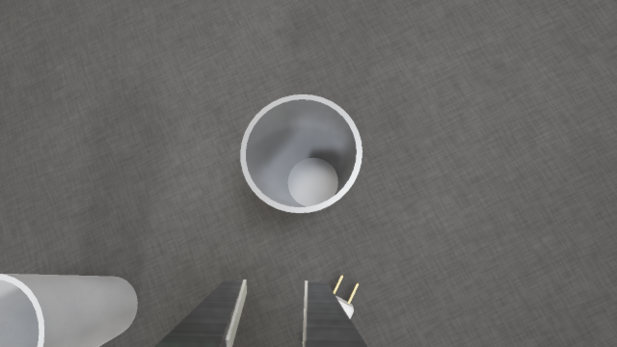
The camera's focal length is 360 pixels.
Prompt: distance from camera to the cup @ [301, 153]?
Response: about 11.2 inches

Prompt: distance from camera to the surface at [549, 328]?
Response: about 10.3 inches

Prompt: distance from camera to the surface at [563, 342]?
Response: about 10.2 inches

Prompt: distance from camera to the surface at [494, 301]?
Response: about 10.6 inches

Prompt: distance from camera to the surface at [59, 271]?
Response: about 11.8 inches

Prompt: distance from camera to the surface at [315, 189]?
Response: about 11.5 inches

